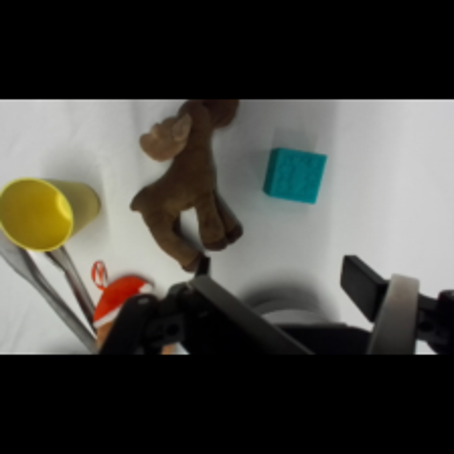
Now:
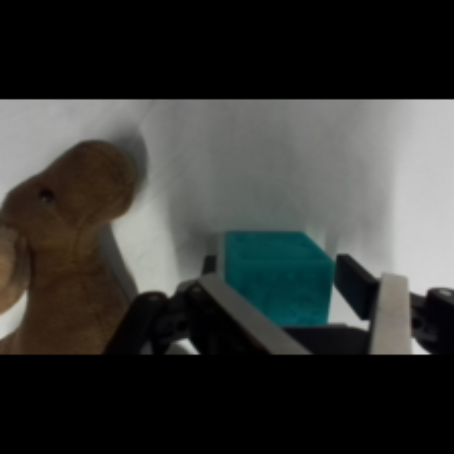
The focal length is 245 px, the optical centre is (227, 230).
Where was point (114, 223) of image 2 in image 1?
[213, 135]
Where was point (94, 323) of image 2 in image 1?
[208, 173]
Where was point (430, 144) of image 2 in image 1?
[378, 120]
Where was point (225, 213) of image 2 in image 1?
[272, 139]
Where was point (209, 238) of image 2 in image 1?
[261, 151]
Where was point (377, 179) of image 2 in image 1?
[351, 133]
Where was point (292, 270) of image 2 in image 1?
[307, 156]
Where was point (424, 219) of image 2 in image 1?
[372, 159]
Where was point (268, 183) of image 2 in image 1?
[297, 126]
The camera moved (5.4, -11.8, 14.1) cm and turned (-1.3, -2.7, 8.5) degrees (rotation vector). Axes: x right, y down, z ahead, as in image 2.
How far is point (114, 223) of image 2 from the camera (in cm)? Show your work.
Match in image 1: (213, 135)
Lens distortion: small
Without the rotation = (213, 135) rotated by (1.3, 2.7, -8.5) degrees = (210, 131)
Shift in x = 210 - 114 = 96 px
Pixels from centre = 210 - 227 = -17 px
Depth = (focal length · move right - pixels from centre · move ahead) / shift = (245 · 5.4 - (-17) · 14.1) / 96 = (1323 - (-239.7)) / 96 = 1562.7 / 96 = 16.3 cm
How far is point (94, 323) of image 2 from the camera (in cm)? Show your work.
Match in image 1: (208, 173)
Lens distortion: small
Without the rotation = (208, 173) rotated by (1.3, 2.7, -8.5) degrees = (211, 170)
Shift in y = 170 - 323 = -153 px
Pixels from centre = 170 - 230 = -60 px
Depth = (focal length · move down - pixels from centre · move ahead) / shift = (245 · (-11.8) - (-60) · 14.1) / (-153) = (-2891 - (-846)) / (-153) = -2045 / (-153) = 13.4 cm
